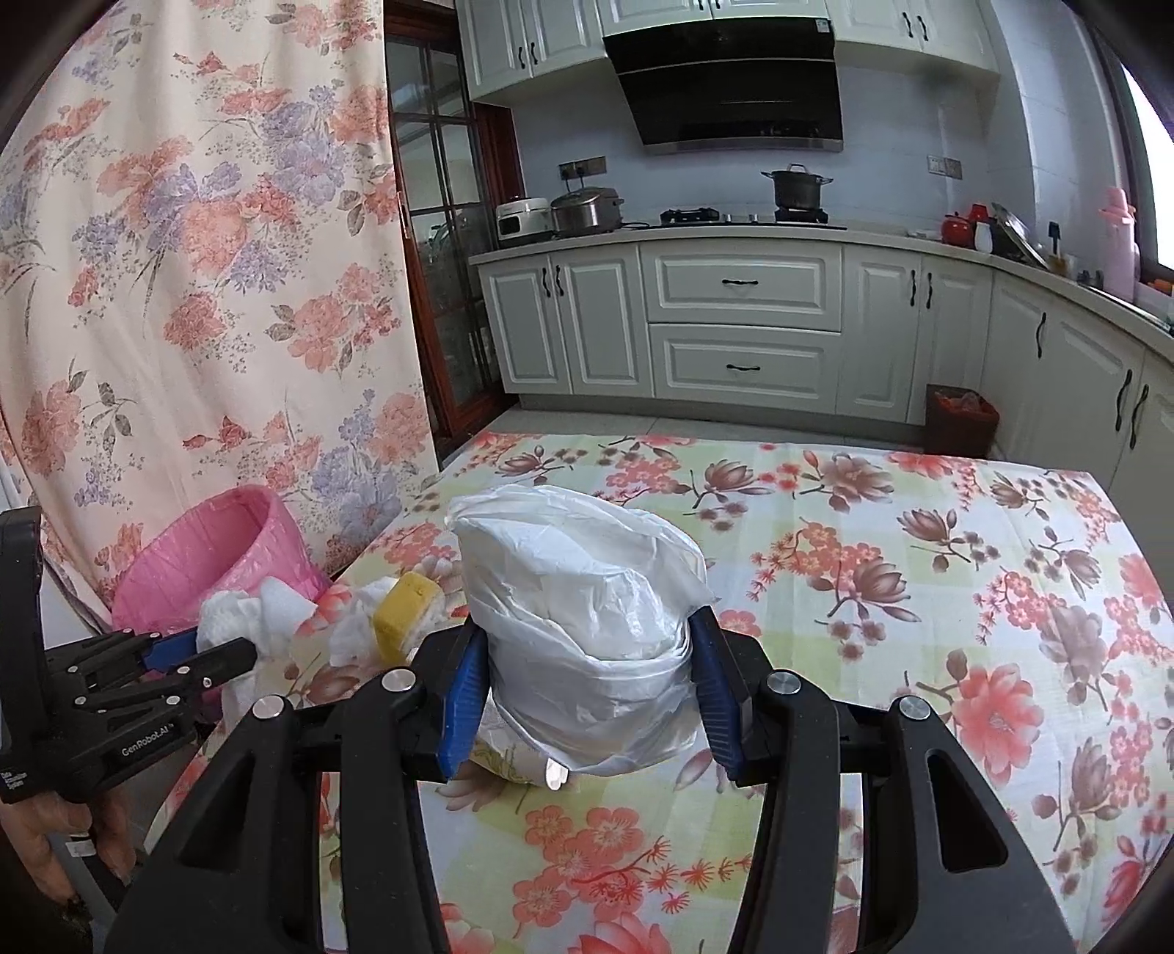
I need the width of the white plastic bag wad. approx. 50mm
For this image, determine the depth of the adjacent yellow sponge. approx. 251mm
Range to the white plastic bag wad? approx. 86mm
